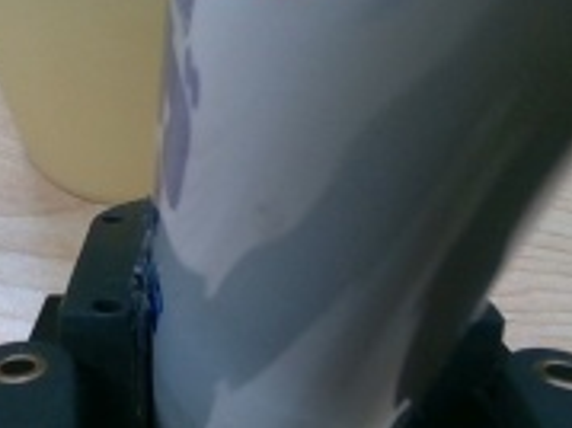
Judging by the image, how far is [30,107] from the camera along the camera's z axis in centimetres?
17.9

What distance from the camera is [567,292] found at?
20.0cm

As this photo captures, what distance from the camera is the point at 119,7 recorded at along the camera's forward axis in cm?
14.6

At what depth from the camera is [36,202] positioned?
20.2 centimetres

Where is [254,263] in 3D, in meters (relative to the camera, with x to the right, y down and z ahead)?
(-0.003, 0.004, 0.058)

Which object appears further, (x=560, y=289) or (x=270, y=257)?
(x=560, y=289)

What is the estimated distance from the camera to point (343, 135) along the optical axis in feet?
0.158

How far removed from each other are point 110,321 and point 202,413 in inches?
0.56

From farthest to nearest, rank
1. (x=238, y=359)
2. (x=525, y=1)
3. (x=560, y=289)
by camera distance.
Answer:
(x=560, y=289), (x=238, y=359), (x=525, y=1)

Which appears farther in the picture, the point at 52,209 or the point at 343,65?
the point at 52,209

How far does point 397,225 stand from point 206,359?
0.025m

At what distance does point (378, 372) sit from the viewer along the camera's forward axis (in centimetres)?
6.4

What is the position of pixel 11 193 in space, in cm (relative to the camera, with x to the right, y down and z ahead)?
(-8.4, -0.6, 20.3)

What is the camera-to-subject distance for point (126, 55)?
0.514 feet

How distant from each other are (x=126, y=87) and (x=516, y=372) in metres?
0.119

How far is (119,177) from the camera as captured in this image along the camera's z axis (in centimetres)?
19.2

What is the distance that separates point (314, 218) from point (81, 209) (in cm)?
16.2

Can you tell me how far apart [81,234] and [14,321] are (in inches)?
1.29

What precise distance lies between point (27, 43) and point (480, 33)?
0.454 feet

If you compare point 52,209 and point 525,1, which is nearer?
point 525,1

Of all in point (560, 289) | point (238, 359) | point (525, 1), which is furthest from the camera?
point (560, 289)

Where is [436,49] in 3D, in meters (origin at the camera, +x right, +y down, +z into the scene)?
(0.009, -0.010, 0.043)

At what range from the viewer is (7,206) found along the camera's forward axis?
20.0cm
